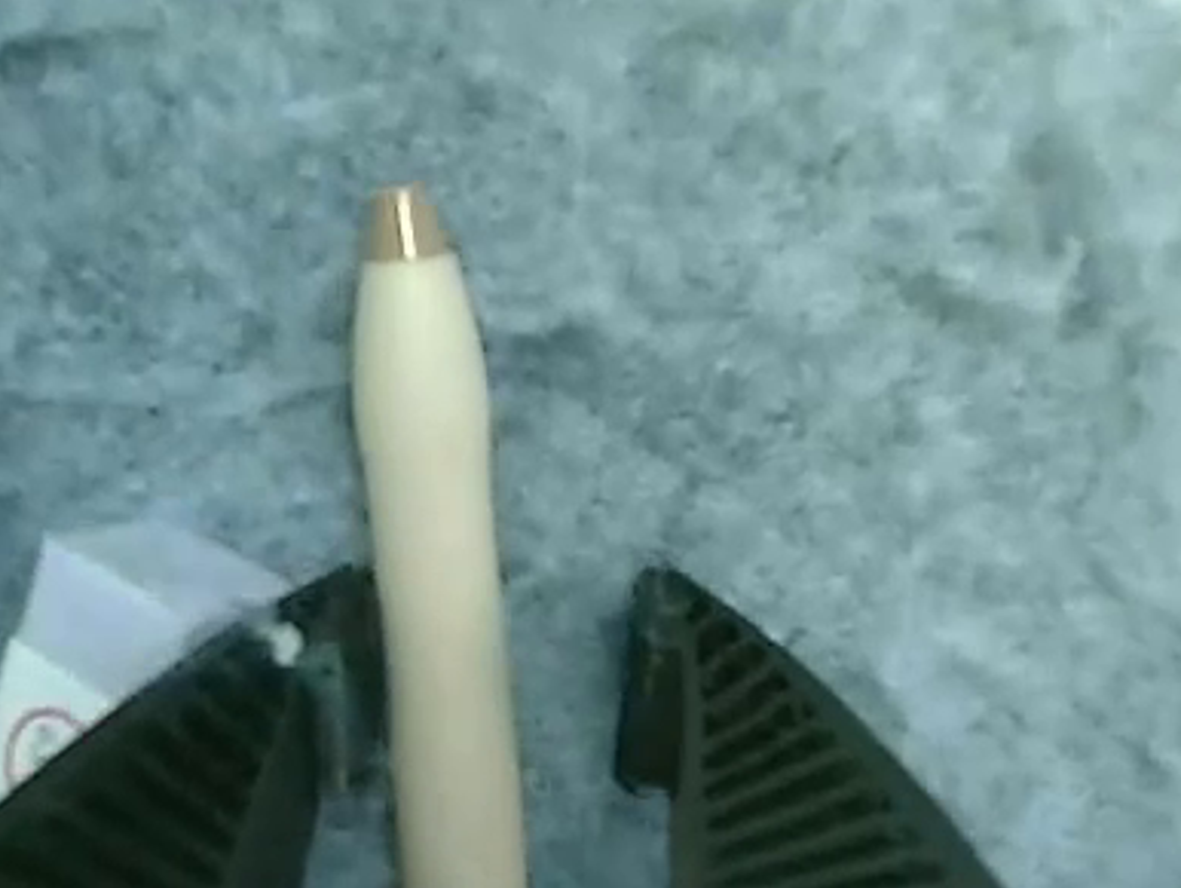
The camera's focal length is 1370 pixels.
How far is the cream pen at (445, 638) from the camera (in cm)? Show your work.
Physical size ≈ 1.0 cm
Endpoints: (385, 643), (507, 633)
Size in the image = √((507 − 385)² + (643 − 633)²) = 122 px
Depth = focal length × physical size / size in the image = 1370 × 1.0 / 122 = 11.2 cm
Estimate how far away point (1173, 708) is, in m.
0.12
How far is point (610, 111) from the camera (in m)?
0.11
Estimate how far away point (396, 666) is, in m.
0.11
